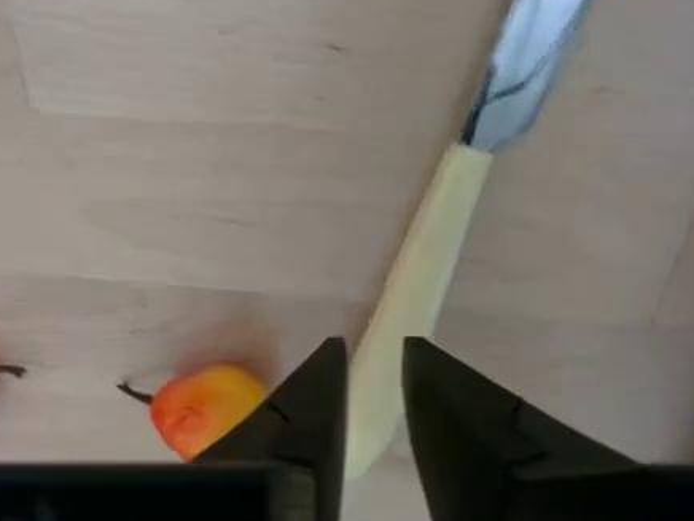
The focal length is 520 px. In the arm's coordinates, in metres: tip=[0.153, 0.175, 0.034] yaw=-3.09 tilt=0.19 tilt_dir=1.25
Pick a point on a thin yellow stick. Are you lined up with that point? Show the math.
Thin yellow stick: pixel (424, 266)
Where the gripper would land: (370, 275)
Error right in the picture: about 0.014 m
Error up in the picture: about 0.004 m
Picture right, in the arm's axes = (cos(yaw), sin(yaw)) = (cos(-3.09), sin(-3.09)) = (-0.999, -0.052)
Picture up, in the arm's axes = (-sin(yaw), cos(yaw)) = (0.052, -0.999)
Move = error right * picture right + error up * picture up = 0.014 * (-0.999, -0.052) + 0.004 * (0.052, -0.999) = (-0.014, -0.005) m
Target = tip + move = (0.153, 0.175) + (-0.014, -0.005) = (0.139, 0.170) m
Distance to move = sqrt((-0.014)^2 + (-0.005)^2) = 0.015 m
Lined up (within 0.02 m)? 0.015 < 0.02, so yes
